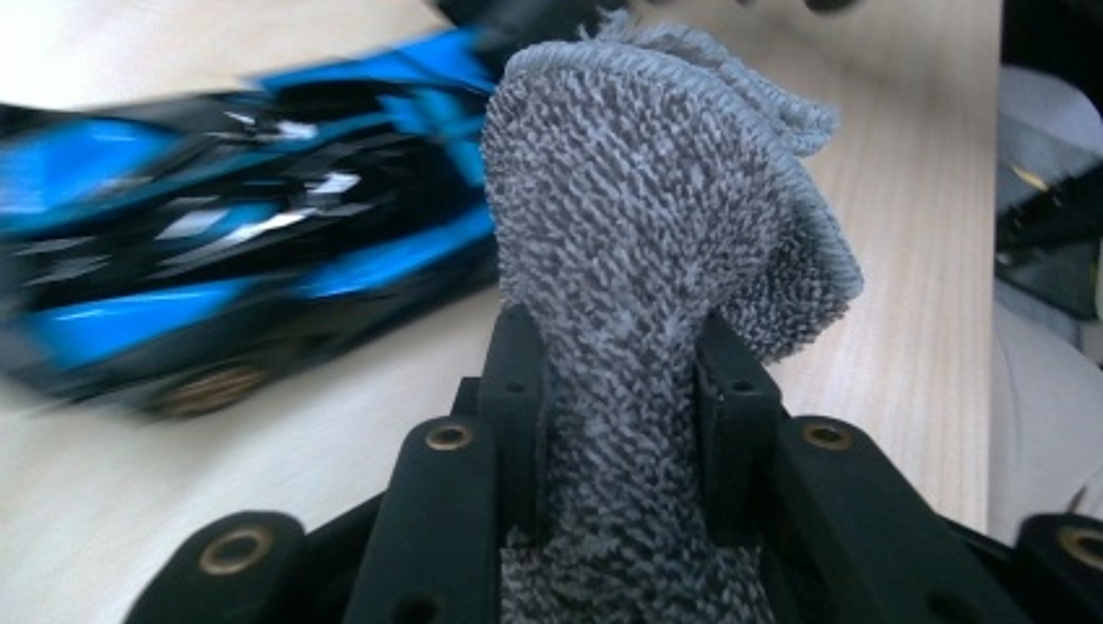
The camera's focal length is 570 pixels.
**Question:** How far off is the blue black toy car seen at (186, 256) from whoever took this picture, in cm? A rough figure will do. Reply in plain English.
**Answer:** It's about 11 centimeters away.

